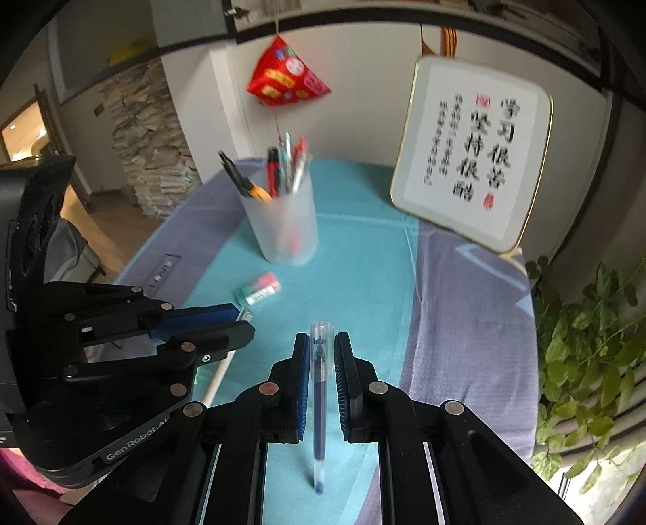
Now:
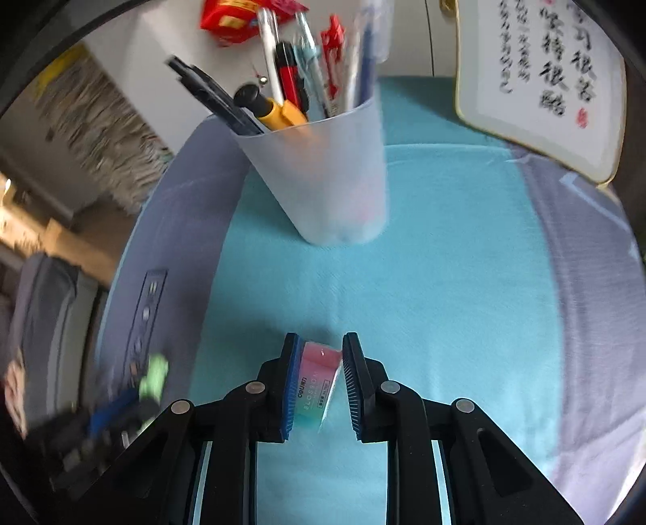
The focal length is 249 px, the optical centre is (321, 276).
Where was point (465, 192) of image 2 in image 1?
[367, 249]
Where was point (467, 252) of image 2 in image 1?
[350, 281]
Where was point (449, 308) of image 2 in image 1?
[327, 307]
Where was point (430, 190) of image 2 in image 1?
[344, 244]
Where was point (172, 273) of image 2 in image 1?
[182, 259]
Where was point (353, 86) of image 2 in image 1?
[298, 181]
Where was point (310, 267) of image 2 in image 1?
[261, 272]
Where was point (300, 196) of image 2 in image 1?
[263, 231]
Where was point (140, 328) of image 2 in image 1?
[150, 285]
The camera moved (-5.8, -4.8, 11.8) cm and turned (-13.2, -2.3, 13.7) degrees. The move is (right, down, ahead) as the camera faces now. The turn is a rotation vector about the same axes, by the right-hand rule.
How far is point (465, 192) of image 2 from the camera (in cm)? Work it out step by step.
Same point in image 1: (367, 249)
Lens distortion: too large to triangulate
Estimated depth: about 15.5 cm
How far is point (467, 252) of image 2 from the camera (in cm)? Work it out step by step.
Same point in image 1: (350, 281)
Lens distortion: too large to triangulate
Estimated depth: about 13.9 cm
